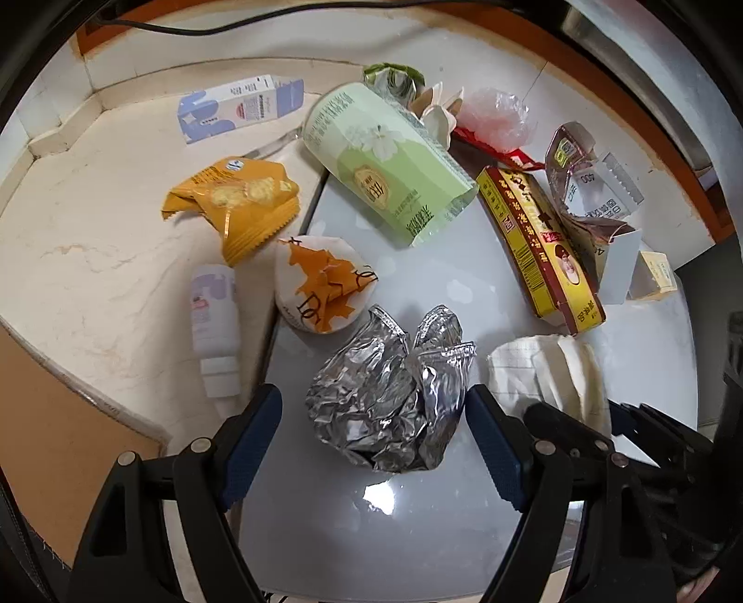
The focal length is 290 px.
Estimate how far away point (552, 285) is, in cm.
15.9
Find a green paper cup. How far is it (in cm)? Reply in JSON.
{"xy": [386, 163], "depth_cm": 13.3}
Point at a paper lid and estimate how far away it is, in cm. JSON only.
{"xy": [321, 283], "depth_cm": 12.8}
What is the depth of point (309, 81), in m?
0.208
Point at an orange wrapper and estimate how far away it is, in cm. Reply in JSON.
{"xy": [237, 204], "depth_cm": 12.2}
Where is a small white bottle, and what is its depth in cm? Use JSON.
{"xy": [214, 320], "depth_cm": 11.7}
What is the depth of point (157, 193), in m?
0.159
